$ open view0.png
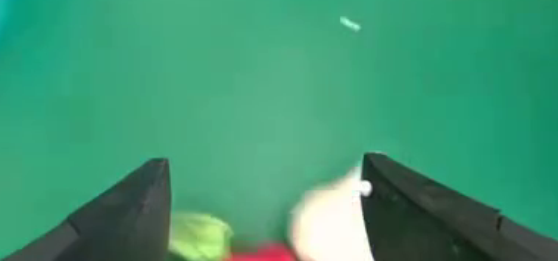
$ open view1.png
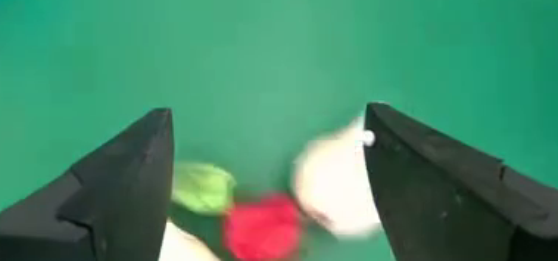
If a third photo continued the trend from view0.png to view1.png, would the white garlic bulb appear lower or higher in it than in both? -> Higher.
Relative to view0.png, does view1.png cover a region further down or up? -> Down.
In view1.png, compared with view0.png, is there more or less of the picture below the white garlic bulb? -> More.
